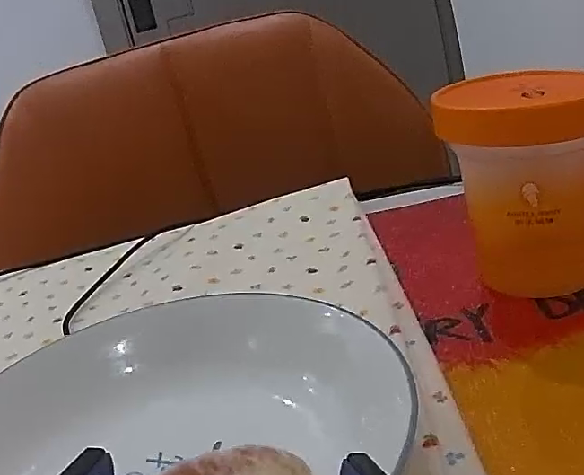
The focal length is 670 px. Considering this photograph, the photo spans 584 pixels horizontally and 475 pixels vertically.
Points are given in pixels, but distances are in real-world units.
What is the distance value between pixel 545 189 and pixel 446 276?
0.093 metres

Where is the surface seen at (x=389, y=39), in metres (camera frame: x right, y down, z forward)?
(0.256, -0.507, 1.663)

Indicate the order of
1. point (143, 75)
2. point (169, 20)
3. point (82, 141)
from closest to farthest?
1. point (82, 141)
2. point (143, 75)
3. point (169, 20)

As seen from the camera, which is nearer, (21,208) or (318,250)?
(318,250)

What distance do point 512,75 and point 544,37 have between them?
0.950 meters

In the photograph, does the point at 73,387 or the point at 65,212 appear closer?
the point at 73,387

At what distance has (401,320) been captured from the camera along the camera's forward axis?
1.108 ft

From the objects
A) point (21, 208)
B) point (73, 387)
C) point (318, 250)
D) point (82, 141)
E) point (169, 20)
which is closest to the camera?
point (73, 387)

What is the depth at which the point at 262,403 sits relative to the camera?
285 mm

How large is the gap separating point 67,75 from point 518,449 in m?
0.593

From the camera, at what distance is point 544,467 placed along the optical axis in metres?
0.228

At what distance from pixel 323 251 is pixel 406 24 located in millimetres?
1358

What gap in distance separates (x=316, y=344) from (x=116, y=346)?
4.01 inches

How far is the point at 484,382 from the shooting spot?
11.28 inches

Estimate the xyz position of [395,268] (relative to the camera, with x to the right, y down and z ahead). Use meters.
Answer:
(0.064, 0.018, 0.414)

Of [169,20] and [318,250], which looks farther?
[169,20]

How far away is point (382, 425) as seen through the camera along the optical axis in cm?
22.2

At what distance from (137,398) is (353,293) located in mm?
138

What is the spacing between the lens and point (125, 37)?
1597 mm

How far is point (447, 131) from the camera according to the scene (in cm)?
33.0

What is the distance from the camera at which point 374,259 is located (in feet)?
1.342

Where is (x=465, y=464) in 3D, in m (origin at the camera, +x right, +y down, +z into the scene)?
(0.065, 0.081, 0.229)

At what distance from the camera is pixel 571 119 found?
0.296m
